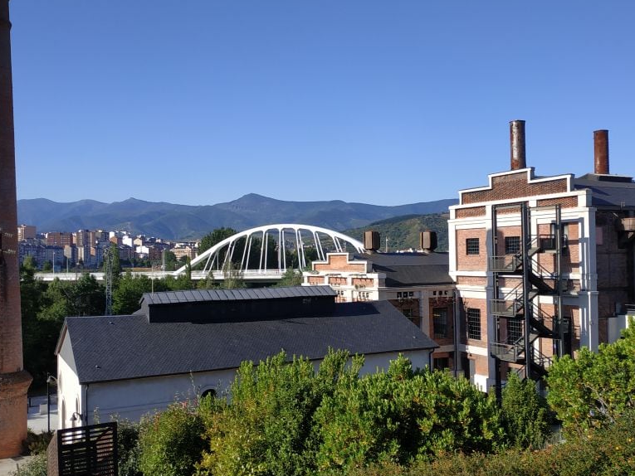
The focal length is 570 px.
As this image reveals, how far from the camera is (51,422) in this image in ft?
120

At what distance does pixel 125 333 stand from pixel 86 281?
4795cm

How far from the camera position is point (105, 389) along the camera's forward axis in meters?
25.2

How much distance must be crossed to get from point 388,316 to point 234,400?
16.5m

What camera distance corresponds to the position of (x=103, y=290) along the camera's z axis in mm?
74162

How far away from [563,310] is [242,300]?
61.8 ft

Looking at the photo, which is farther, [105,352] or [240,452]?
[105,352]

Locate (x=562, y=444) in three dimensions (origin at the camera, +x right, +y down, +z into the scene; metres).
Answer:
(5.63, 4.77, 12.97)

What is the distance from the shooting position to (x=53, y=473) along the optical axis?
32.3 ft

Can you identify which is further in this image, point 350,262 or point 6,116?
point 350,262

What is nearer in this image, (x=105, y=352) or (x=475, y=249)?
(x=105, y=352)

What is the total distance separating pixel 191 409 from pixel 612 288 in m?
25.2

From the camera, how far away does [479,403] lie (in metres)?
16.0

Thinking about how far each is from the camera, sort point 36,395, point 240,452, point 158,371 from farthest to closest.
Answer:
point 36,395
point 158,371
point 240,452

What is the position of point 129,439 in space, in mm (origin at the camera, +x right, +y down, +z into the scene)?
(-7284, 7836, 22172)

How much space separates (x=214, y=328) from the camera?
99.3 ft

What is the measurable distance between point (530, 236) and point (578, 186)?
446 cm

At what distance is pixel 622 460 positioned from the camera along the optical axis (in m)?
11.2

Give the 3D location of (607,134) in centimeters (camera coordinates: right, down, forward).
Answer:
(2197, -780, 4315)

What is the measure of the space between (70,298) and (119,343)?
45418mm

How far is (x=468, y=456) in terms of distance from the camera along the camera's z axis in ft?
46.4

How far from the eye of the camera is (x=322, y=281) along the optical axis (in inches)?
1955

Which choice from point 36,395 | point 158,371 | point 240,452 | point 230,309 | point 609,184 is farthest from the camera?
point 36,395
